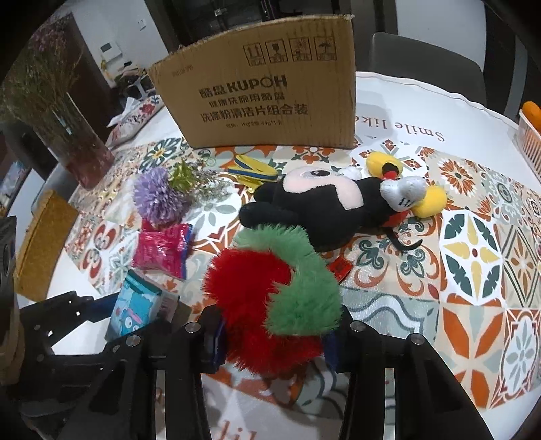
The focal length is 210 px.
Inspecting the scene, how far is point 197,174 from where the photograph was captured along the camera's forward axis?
19.7 centimetres

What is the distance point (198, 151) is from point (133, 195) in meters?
0.134

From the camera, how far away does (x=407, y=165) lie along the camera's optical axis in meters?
0.187

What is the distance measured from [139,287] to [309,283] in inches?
4.86

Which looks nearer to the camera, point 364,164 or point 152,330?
point 152,330

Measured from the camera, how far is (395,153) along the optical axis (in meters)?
0.199

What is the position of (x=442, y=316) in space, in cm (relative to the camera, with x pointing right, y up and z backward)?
(12.9, -6.3, -11.1)

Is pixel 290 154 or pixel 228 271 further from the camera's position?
pixel 290 154

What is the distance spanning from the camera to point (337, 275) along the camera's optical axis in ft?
0.476

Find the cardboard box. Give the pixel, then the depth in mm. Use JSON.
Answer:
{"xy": [264, 94], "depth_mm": 177}

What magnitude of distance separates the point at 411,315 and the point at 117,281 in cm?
29.8

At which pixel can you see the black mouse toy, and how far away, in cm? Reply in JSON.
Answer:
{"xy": [335, 210], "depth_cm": 11.7}

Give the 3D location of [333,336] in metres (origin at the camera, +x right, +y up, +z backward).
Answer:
(0.023, -0.040, -0.071)

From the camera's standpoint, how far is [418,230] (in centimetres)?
14.9

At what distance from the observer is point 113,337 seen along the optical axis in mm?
112

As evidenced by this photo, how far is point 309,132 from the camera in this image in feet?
0.682

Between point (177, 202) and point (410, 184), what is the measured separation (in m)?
0.203

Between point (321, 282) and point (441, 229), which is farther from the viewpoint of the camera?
point (441, 229)

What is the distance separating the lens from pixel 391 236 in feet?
0.501
